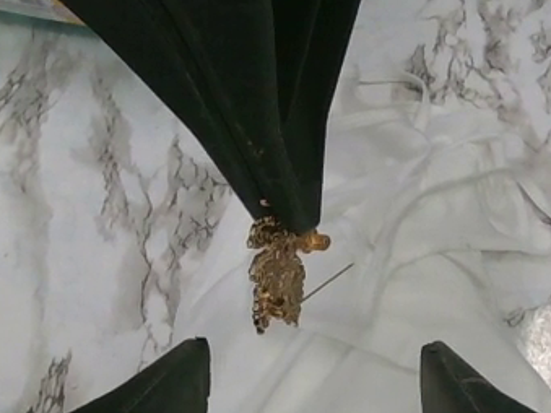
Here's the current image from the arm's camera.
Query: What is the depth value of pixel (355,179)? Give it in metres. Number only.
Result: 0.405
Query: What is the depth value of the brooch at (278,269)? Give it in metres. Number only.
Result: 0.159
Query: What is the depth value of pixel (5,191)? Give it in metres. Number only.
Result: 0.431
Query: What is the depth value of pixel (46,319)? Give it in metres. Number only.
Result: 0.389
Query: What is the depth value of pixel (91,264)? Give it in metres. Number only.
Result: 0.402
